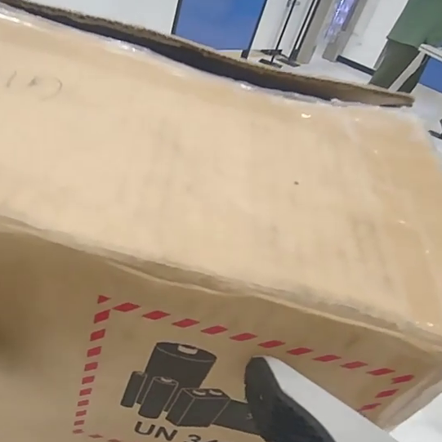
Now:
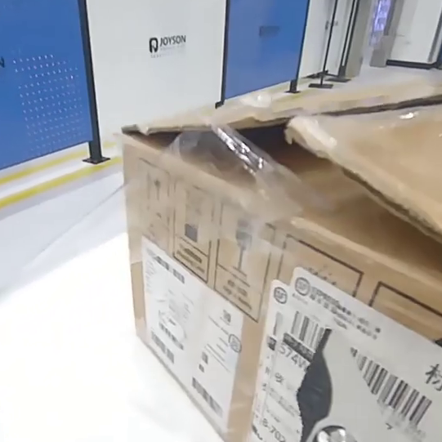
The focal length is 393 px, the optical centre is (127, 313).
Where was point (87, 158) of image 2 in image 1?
hidden
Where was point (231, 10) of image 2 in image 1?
out of view
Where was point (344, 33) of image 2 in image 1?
[303, 16]
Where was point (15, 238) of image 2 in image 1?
out of view
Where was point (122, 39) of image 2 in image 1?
out of view
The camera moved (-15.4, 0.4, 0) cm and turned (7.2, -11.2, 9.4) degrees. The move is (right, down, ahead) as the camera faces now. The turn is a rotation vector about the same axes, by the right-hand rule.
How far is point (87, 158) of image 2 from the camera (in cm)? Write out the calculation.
In image 1: hidden, so can't triangulate
Depth by eye ≈ 241.6 cm
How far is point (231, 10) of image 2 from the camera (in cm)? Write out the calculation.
In image 1: out of view, so can't triangulate
Depth by eye ≈ 272.8 cm
